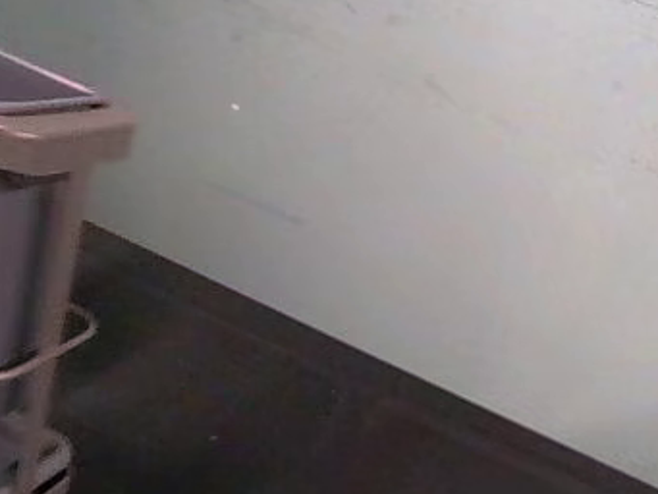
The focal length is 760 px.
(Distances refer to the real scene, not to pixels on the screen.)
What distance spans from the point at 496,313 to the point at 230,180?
314mm

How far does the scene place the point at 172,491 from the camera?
33.1cm

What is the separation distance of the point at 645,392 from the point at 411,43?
0.41 meters

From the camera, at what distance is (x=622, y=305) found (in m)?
0.72

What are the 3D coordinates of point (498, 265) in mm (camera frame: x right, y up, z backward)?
(168, -19, -750)

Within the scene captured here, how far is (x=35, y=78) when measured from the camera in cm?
25.7

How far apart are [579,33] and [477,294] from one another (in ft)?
0.86

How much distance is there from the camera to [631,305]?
71.6 centimetres

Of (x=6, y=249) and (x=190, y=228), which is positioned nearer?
(x=6, y=249)

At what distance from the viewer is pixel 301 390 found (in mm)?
434

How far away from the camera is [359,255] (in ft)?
2.62

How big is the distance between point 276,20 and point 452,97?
190 mm

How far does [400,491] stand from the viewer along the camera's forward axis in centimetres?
37.9

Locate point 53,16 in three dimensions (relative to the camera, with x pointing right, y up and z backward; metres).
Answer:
(-0.298, 0.248, -0.843)

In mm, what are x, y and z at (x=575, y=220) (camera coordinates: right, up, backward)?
(233, 24, -715)

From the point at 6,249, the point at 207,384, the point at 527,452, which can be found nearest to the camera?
the point at 6,249

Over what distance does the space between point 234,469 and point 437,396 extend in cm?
16.2

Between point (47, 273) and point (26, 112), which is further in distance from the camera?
point (47, 273)

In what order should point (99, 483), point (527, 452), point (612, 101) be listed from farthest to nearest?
point (612, 101) > point (527, 452) > point (99, 483)

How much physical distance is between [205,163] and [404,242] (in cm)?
23.2

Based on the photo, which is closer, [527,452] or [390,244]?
[527,452]

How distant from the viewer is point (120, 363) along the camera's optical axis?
1.327ft

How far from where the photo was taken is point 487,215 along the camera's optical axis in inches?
29.19
